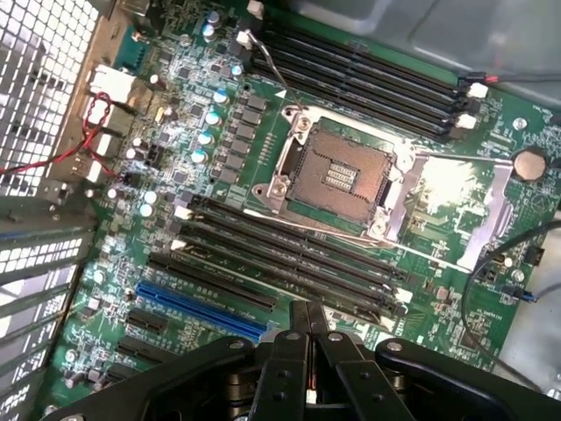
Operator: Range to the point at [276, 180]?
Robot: 0.226 m.
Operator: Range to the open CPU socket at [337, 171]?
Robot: 0.230 m.
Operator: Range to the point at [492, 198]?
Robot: 0.174 m.
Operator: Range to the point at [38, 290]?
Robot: 0.198 m.
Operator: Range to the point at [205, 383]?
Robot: 0.093 m.
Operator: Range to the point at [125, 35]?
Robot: 0.220 m.
